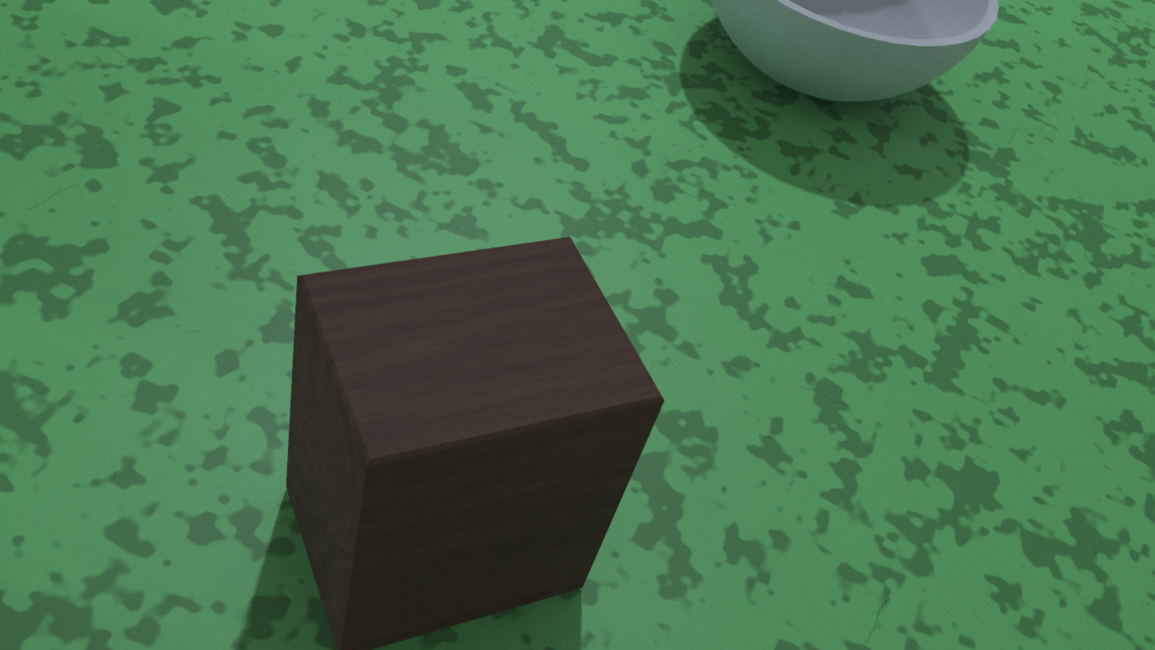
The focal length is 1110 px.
Quick one: depth of the block at x=458, y=435? Round it. Don't use digits.
Fifteen centimetres.
Tell me the distance between the camera and pixel x=566, y=354. Round it. Don't use digits.
Sixteen centimetres.
How far do you reckon pixel x=525, y=328 is from the block at x=458, y=435? Round it. Don't use digits.
Two centimetres.
In this picture, how far from the camera is pixel x=656, y=237? Round it. Don't use digits.
Twenty-seven centimetres.
